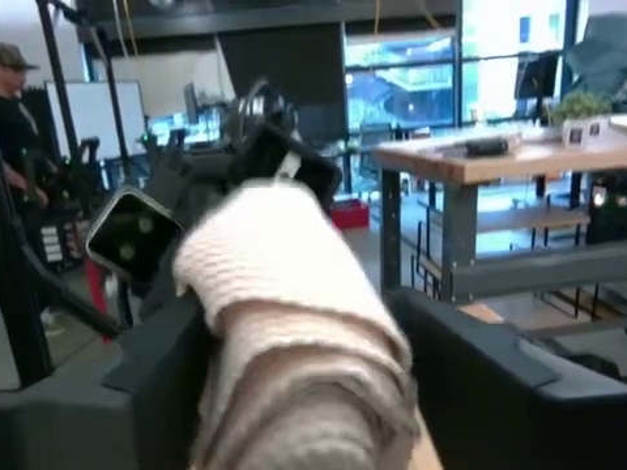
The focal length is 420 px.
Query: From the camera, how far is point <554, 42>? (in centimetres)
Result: approximately 482.5 cm
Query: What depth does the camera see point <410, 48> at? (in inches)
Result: approximately 193.9 in
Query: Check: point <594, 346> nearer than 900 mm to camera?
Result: no
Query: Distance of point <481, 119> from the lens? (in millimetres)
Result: approximately 4937 mm
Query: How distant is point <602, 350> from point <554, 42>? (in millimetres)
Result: approximately 4079 mm
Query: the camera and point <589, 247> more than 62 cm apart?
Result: yes
